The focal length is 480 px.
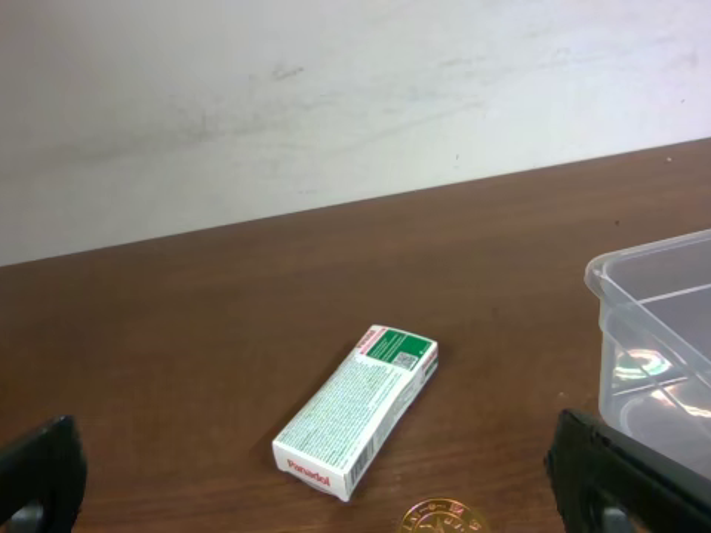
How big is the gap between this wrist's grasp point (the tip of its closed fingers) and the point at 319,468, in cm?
17.7

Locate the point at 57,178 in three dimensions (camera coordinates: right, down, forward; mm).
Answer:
(-391, -115, 601)

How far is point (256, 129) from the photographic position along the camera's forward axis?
23.02 inches

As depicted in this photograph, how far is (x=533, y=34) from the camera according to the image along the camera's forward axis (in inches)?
21.57

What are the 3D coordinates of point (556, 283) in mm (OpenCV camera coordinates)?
(166, 14, 411)

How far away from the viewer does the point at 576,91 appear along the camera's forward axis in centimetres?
58.0

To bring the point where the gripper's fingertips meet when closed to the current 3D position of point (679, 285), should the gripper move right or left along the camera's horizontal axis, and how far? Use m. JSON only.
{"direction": "right", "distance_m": 0.182}

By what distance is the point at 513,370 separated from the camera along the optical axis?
1.092 feet

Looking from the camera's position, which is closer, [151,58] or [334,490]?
[334,490]

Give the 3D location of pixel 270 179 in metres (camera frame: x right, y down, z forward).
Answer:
(-0.111, -0.112, 0.616)

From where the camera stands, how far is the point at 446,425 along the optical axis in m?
0.301

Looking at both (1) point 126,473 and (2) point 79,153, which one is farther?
(2) point 79,153

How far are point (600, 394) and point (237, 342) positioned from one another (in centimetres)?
27.1

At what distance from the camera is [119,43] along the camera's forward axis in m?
0.528

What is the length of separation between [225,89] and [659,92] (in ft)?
1.676

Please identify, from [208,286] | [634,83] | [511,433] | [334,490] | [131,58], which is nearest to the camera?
[334,490]

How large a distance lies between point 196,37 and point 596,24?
44.5 cm

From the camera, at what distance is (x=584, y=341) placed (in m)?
0.349

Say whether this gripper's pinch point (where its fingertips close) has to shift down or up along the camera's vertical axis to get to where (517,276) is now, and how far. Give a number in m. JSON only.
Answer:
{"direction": "up", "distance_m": 0.025}

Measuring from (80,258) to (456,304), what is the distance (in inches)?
19.96

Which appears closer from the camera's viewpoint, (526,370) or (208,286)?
(526,370)

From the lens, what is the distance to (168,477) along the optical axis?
11.66 inches

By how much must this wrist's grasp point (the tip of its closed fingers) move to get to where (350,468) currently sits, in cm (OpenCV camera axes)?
(0.5, 7.2, 15.6)

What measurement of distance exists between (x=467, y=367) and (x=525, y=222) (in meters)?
0.228

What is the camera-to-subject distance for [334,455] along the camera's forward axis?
0.843 ft

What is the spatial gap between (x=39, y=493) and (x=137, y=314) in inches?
16.98

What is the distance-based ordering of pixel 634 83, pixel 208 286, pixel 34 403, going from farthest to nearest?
pixel 634 83, pixel 208 286, pixel 34 403
